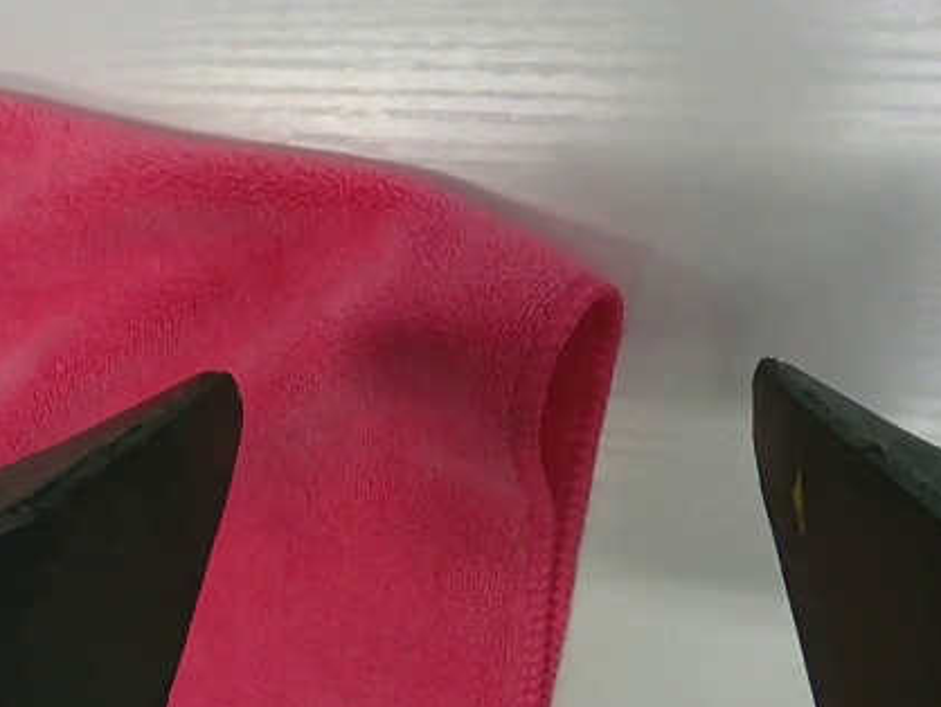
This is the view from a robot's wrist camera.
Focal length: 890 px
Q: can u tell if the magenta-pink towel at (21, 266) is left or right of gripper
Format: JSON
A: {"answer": "left"}
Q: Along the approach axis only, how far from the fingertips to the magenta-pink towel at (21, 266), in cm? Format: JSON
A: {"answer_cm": 5.7}
